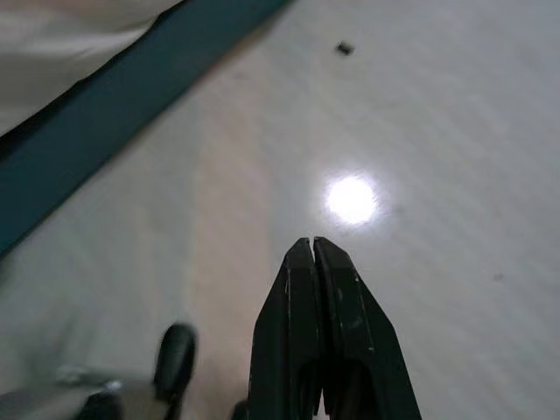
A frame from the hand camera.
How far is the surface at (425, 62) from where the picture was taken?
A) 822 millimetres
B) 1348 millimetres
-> A
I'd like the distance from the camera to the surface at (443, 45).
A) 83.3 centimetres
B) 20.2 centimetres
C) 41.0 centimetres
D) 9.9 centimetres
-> A
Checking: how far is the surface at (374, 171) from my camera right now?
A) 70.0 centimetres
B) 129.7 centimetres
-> A
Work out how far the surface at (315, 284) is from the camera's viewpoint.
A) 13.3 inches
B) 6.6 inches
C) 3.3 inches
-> C
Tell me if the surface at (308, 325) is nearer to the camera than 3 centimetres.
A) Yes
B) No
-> B
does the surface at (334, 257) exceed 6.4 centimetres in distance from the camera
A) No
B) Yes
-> B
